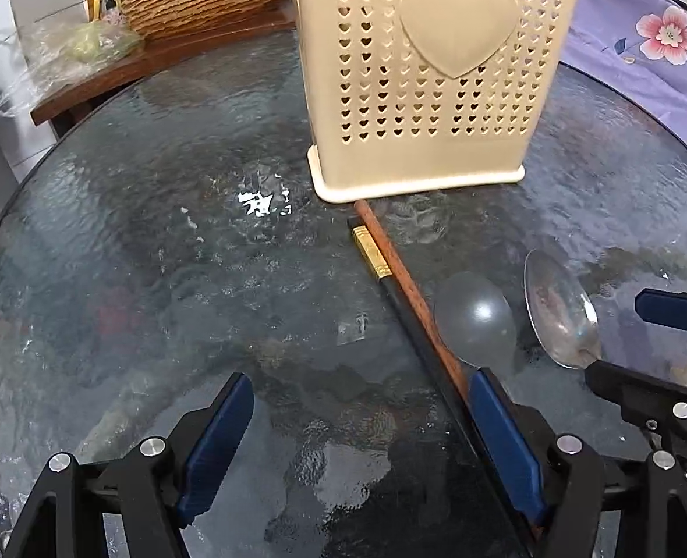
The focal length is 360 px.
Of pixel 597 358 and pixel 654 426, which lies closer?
pixel 654 426

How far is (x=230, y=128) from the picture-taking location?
26.1cm

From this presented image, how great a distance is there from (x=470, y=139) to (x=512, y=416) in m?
0.145

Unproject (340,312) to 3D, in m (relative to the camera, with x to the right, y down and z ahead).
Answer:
(-0.001, 0.014, 0.153)

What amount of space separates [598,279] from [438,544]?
0.504ft

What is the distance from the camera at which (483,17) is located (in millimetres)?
115

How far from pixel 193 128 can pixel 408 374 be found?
265 mm

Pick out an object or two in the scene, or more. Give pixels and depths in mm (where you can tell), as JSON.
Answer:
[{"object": "cream utensil holder", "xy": [436, 52], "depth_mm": 129}, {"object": "chopsticks", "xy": [404, 284], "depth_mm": 152}, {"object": "round glass table", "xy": [131, 238]}, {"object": "metal spoon", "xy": [562, 308], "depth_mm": 130}]

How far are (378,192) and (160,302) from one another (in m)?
0.128

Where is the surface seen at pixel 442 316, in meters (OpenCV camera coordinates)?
(0.040, 0.015, 0.142)

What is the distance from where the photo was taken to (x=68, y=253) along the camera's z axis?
186 mm

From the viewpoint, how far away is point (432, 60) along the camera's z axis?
5.19 inches

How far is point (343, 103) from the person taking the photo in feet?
0.485

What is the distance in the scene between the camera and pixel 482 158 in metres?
0.186

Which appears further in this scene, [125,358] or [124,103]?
[124,103]

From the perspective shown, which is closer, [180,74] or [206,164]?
[206,164]

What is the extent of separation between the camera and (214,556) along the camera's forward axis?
0.092 m

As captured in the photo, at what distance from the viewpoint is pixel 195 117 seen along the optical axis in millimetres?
285
